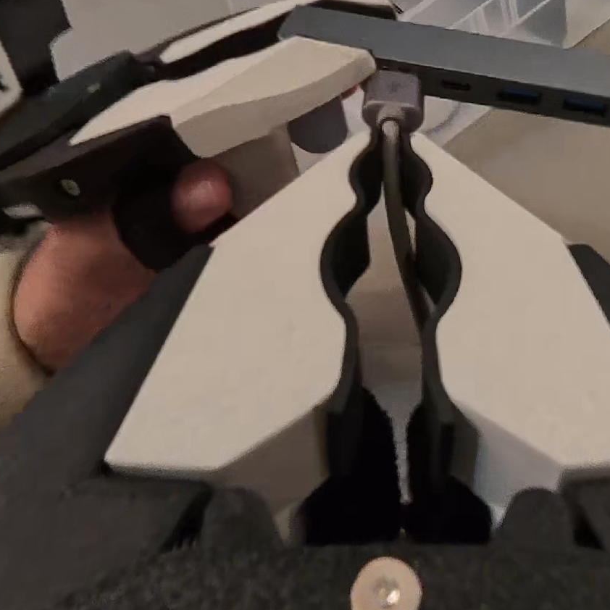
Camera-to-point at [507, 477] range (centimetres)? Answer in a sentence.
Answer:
The point at [507, 477] has a depth from the camera of 6.9 cm.
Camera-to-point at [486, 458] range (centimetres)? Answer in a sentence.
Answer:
The point at [486, 458] has a depth from the camera of 7.1 cm.
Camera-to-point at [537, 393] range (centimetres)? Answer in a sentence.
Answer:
The point at [537, 393] has a depth from the camera of 7.1 cm.
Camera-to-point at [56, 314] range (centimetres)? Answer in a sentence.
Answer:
The point at [56, 314] has a depth from the camera of 24.2 cm.
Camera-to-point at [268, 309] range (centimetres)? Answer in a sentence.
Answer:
The point at [268, 309] has a depth from the camera of 8.7 cm.
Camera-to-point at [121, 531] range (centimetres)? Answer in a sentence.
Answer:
The point at [121, 531] has a depth from the camera of 6.7 cm.
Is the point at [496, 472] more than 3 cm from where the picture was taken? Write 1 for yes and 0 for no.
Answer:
1
